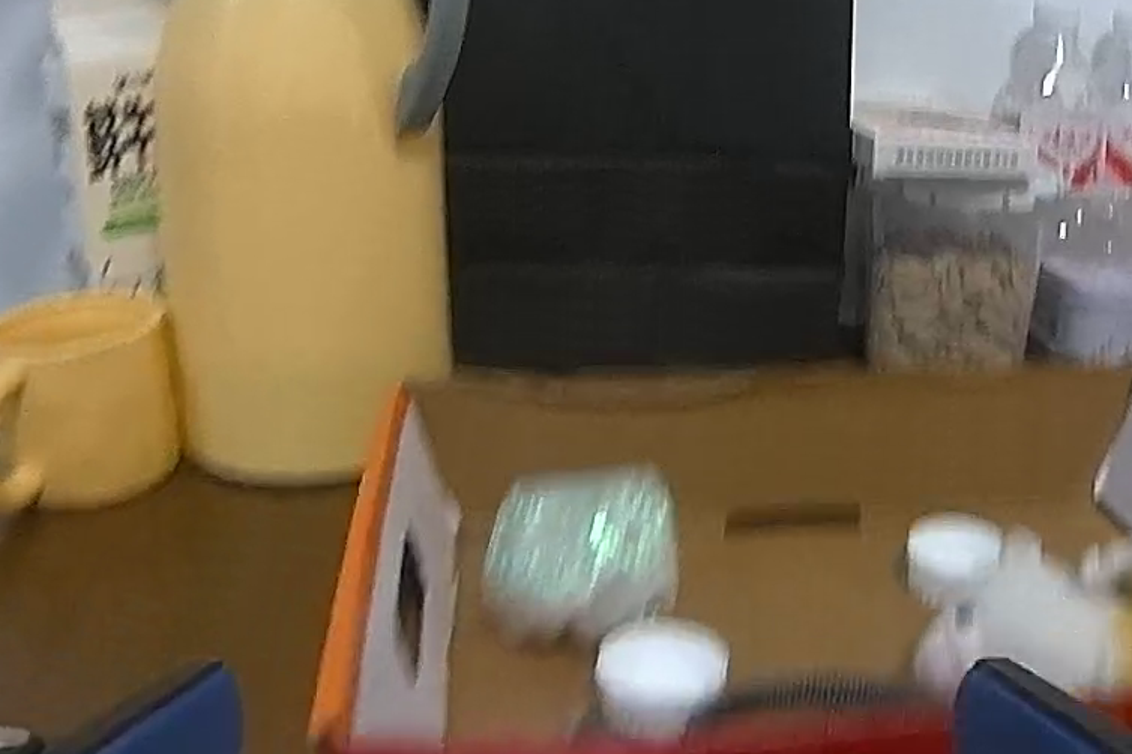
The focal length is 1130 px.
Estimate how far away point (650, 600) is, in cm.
36.1
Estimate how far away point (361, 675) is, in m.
0.260
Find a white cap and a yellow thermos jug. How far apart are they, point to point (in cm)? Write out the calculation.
White cap: at (661, 673), depth ≈ 34.1 cm
Yellow thermos jug: at (302, 69), depth ≈ 45.1 cm
Difference in the image plane ≈ 26.7 cm
Depth difference = 45.1 - 34.1 = 11.0 cm
Straight-line distance = sqrt(difference in the image plane^2 + depth difference^2) = sqrt(26.7^2 + 11.0^2) = 28.9 cm
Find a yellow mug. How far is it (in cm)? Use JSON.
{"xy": [68, 415], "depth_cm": 46.7}
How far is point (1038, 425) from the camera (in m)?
0.466
